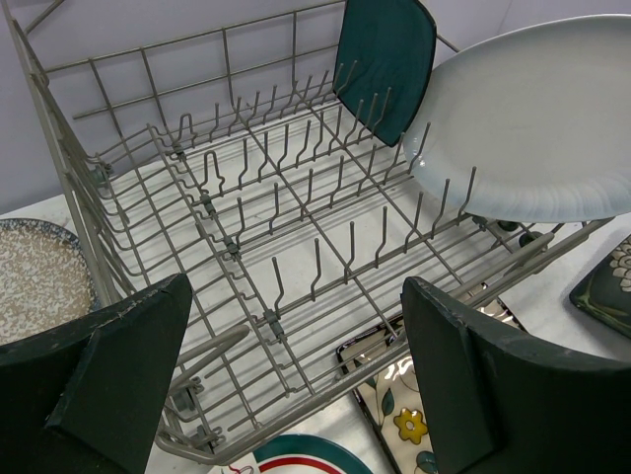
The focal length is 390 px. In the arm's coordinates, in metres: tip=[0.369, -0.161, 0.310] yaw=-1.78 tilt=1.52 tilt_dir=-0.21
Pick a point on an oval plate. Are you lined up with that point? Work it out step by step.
Oval plate: at (533, 118)
Where the gripper would land if lowered straight down: (286, 431)
Gap right in the picture ≈ 0.245 m
Gap up in the picture ≈ 0.267 m
Picture right, in the arm's axes = (cos(yaw), sin(yaw)) = (cos(-1.78), sin(-1.78)) = (-0.208, -0.978)
Picture up, in the arm's axes = (-sin(yaw), cos(yaw)) = (0.978, -0.208)
Move = gap right × picture right + gap up × picture up = 0.245 × (-0.208, -0.978) + 0.267 × (0.978, -0.208) = (0.210, -0.295) m
Goal = tip + move = (0.369, -0.161) + (0.210, -0.295) = (0.579, -0.456) m
Length of the move = √(0.210² + (-0.295)²) = 0.362 m
Lined up (within 0.02 m)? 0.362 ≥ 0.02, so no
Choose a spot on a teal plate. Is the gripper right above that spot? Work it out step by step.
Teal plate: at (386, 60)
Where the gripper would land if lowered straight down: (286, 431)
Gap right in the picture ≈ 0.112 m
Gap up in the picture ≈ 0.411 m
Picture right, in the arm's axes = (cos(yaw), sin(yaw)) = (cos(-1.78), sin(-1.78)) = (-0.208, -0.978)
Picture up, in the arm's axes = (-sin(yaw), cos(yaw)) = (0.978, -0.208)
Move = gap right × picture right + gap up × picture up = 0.112 × (-0.208, -0.978) + 0.411 × (0.978, -0.208) = (0.379, -0.195) m
Goal = tip + move = (0.369, -0.161) + (0.379, -0.195) = (0.748, -0.356) m
Length of the move = √(0.379² + (-0.195)²) = 0.426 m
Lined up (within 0.02 m)? 0.426 ≥ 0.02, so no
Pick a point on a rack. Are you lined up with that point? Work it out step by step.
Rack: at (246, 217)
Where the gripper would land if lowered straight down: (286, 431)
Gap right in the picture ≈ -0.064 m
Gap up in the picture ≈ 0.264 m
Picture right, in the arm's axes = (cos(yaw), sin(yaw)) = (cos(-1.78), sin(-1.78)) = (-0.208, -0.978)
Picture up, in the arm's axes = (-sin(yaw), cos(yaw)) = (0.978, -0.208)
Move = gap right × picture right + gap up × picture up = -0.064 × (-0.208, -0.978) + 0.264 × (0.978, -0.208) = (0.272, 0.008) m
Goal = tip + move = (0.369, -0.161) + (0.272, 0.008) = (0.641, -0.153) m
Length of the move = √(0.272² + 0.008²) = 0.272 m
Lined up (within 0.02 m)? 0.272 ≥ 0.02, so no
